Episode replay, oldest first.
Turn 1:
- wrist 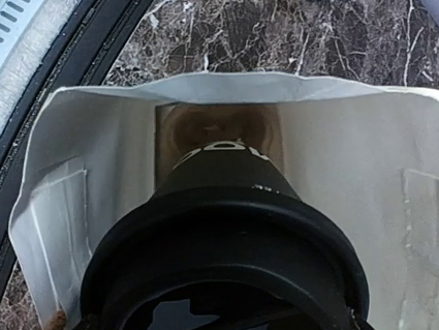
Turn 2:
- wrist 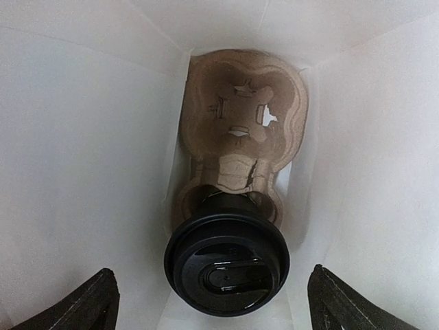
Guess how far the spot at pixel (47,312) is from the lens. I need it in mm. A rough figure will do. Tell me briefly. 53 mm, roughly.
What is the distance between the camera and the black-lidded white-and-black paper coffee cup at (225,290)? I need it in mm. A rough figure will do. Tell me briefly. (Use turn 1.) Around 77 mm.
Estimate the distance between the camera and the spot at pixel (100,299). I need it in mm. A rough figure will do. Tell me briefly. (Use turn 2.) 76 mm, roughly.
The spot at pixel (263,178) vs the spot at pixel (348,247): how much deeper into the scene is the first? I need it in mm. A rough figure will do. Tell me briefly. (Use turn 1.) 34 mm, approximately.
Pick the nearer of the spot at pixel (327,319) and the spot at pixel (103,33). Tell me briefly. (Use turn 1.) Going with the spot at pixel (327,319).
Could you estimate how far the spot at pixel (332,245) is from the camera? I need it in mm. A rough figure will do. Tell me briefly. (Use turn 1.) I'd say 85 mm.
